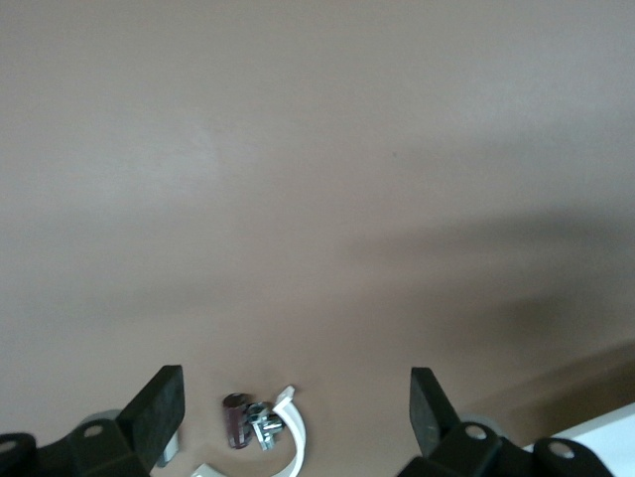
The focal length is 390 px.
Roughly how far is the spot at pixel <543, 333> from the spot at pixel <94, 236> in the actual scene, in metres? 0.543
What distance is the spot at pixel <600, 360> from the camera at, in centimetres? 45.9
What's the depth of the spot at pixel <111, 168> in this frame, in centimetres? 43.2
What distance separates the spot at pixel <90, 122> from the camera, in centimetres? 42.1
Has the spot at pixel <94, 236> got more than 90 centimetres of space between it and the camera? No.
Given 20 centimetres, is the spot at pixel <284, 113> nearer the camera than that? No.
